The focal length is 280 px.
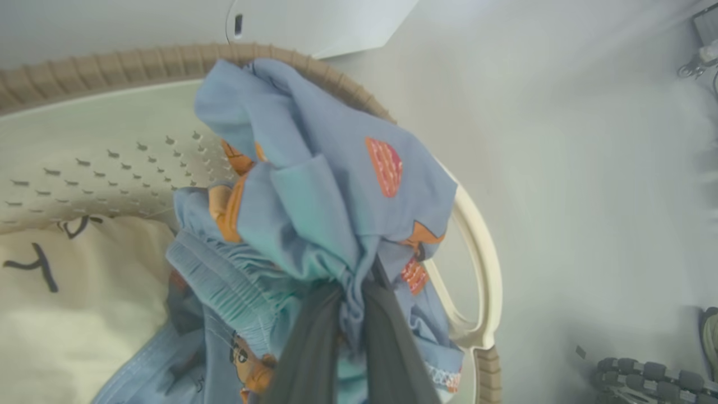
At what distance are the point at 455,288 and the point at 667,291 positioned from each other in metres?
0.370

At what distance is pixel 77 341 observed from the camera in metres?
0.125

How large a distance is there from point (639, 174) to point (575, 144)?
5.94 inches

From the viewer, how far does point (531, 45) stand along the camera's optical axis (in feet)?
1.350

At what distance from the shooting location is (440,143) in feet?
1.023

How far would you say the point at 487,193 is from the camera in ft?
1.047

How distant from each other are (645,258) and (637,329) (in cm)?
10.3

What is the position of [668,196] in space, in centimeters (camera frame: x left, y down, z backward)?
(-52.5, -0.1, -44.1)

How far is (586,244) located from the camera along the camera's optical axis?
0.353m

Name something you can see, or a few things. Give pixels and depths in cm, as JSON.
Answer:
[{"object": "cream garment", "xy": [68, 314], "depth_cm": 12.5}]

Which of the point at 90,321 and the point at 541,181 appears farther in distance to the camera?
the point at 541,181

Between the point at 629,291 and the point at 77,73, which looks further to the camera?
the point at 629,291

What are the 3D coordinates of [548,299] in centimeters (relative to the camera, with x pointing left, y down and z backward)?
(-22.3, 11.9, -31.7)

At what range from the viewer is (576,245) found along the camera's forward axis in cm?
34.7

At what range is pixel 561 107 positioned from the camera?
399 millimetres

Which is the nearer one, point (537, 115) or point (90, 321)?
point (90, 321)

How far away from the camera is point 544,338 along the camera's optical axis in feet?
1.013

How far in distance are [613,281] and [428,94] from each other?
0.347 m
